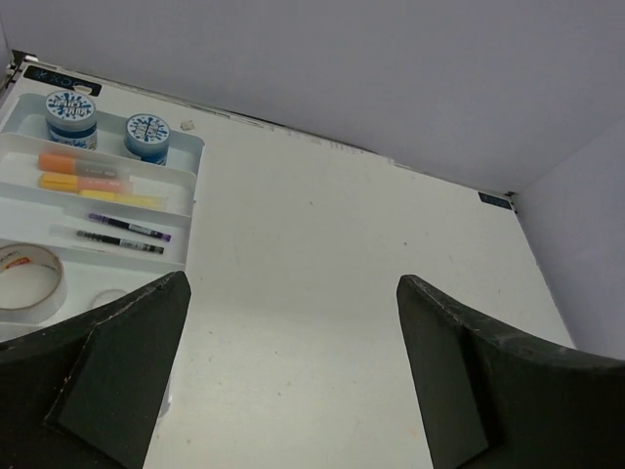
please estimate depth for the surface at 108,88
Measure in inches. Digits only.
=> 26.4
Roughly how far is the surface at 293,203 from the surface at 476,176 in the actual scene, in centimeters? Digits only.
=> 56.1
